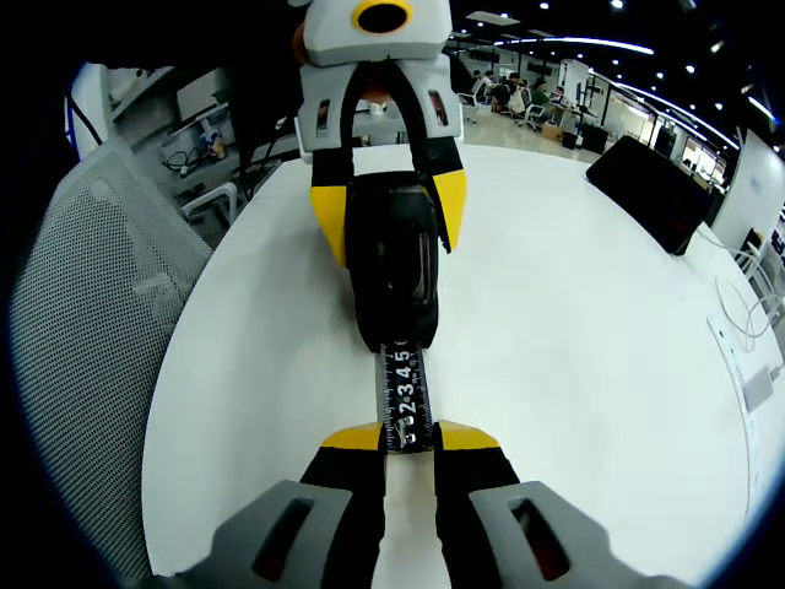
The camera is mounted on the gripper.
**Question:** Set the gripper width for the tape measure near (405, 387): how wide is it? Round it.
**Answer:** 2 cm.

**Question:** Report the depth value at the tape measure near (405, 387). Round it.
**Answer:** 13 cm.

